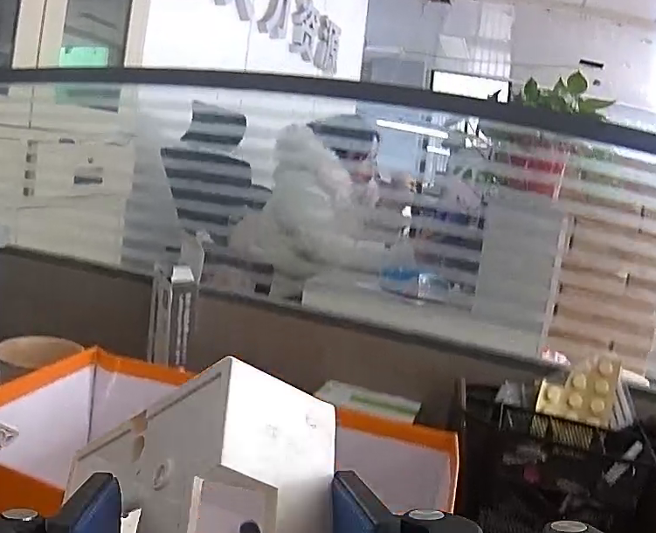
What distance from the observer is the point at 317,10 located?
404.4cm

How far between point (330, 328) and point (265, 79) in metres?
0.24

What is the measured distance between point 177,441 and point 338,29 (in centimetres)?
469.6

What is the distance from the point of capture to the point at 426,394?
0.58 metres

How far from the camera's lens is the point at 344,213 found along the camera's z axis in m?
0.60

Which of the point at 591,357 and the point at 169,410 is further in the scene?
the point at 591,357

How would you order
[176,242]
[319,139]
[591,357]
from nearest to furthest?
[591,357] → [319,139] → [176,242]

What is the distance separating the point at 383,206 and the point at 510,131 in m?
0.14

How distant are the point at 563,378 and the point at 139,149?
0.47 m

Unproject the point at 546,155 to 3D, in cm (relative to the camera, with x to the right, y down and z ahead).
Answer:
(19.2, -9.8, 54.4)

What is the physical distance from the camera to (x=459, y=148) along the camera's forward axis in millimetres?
566

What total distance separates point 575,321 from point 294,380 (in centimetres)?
27.0

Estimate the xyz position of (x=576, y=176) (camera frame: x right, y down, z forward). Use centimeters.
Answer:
(21.9, -8.0, 53.8)

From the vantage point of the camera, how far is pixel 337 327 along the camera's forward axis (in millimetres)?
606

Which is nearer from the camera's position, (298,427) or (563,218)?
(298,427)

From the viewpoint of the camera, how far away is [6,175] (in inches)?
28.25

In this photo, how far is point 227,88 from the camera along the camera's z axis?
0.62 metres

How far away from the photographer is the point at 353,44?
4832 millimetres

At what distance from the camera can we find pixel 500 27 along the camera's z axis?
487.7 cm

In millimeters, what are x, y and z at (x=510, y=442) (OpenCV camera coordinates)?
(141, 128, 467)

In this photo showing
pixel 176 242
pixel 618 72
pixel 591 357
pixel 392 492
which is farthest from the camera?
pixel 618 72

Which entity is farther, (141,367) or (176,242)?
(176,242)

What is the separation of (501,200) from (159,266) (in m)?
0.33
